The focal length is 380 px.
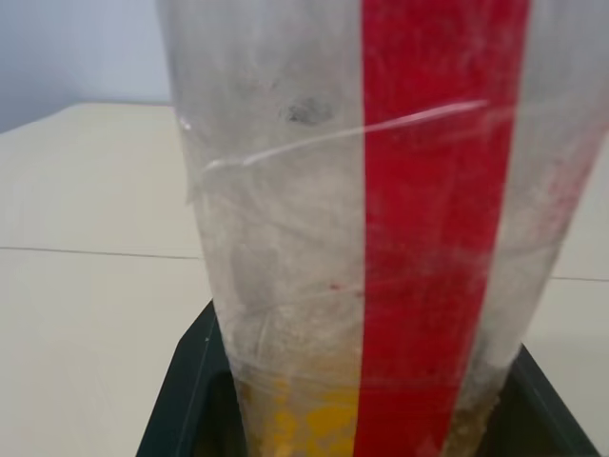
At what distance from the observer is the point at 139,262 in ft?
0.77

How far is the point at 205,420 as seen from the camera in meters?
0.06

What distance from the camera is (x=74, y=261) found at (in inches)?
9.35

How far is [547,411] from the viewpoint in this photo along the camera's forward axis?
0.06 meters

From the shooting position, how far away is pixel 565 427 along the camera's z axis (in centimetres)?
6.0

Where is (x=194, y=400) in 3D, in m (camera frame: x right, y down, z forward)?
(-0.017, 0.027, 0.059)

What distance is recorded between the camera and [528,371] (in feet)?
0.23

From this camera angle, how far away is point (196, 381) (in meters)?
0.06

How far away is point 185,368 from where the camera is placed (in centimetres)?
6.3

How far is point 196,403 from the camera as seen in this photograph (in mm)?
59
